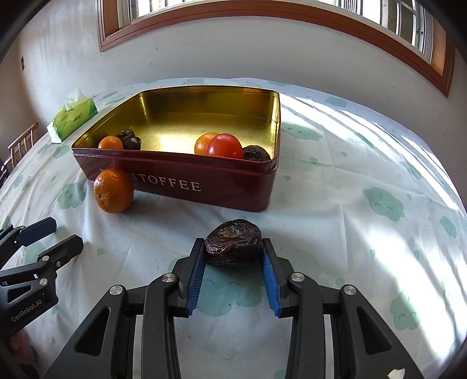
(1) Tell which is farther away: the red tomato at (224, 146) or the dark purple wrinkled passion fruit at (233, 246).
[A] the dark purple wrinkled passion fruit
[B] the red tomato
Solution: [B] the red tomato
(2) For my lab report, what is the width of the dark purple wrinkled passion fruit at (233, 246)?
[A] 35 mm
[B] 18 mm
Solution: [A] 35 mm
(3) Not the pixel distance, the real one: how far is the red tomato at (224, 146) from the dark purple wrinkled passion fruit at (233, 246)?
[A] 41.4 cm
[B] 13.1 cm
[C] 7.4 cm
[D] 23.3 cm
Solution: [C] 7.4 cm
